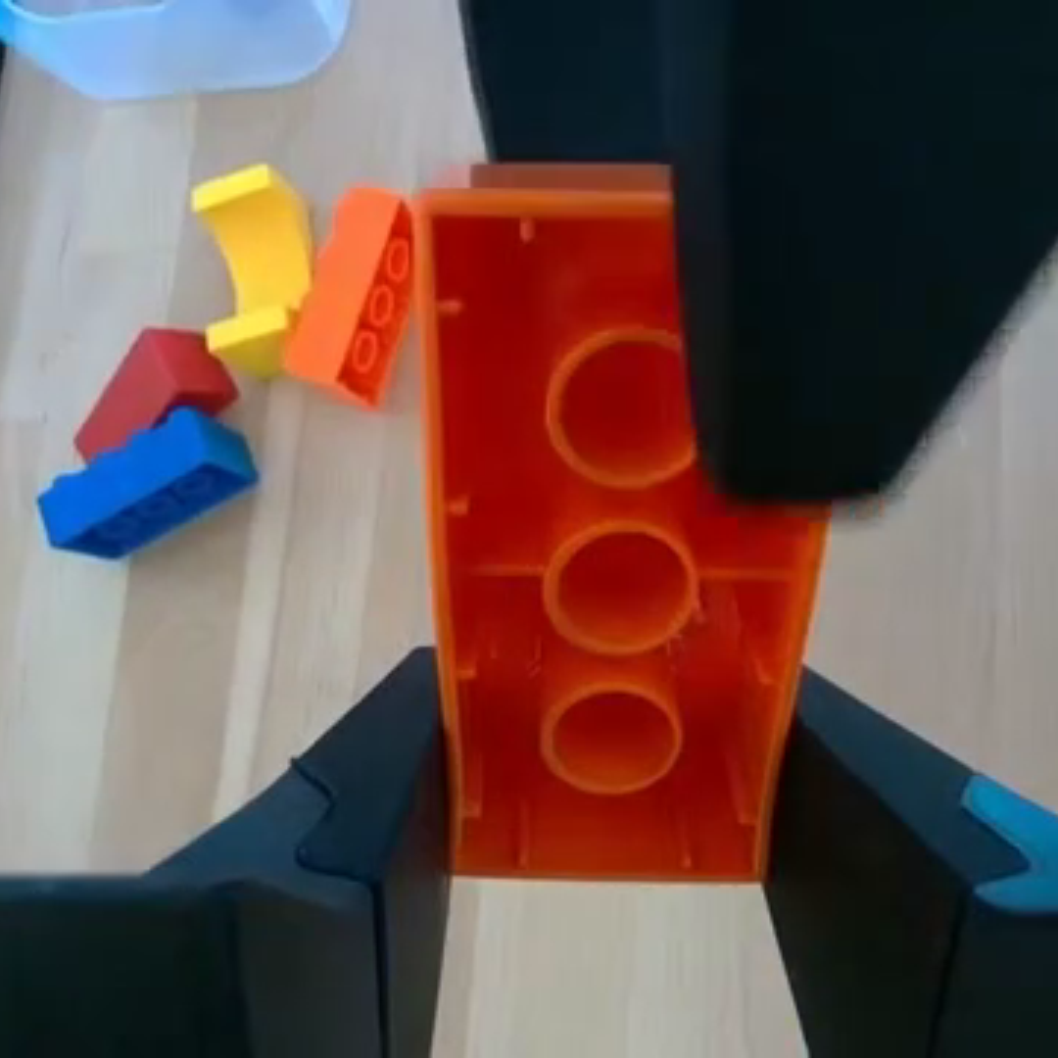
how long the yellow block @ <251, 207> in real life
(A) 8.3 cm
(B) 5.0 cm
(B) 5.0 cm
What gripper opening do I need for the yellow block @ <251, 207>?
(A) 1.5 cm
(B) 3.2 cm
(B) 3.2 cm
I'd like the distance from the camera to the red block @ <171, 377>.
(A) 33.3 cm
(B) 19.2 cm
(A) 33.3 cm
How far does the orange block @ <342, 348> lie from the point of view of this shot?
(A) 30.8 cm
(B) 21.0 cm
(A) 30.8 cm
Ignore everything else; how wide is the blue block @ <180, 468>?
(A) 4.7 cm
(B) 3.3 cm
(B) 3.3 cm
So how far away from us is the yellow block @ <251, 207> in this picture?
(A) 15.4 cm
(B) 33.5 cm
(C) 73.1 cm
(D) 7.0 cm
(B) 33.5 cm
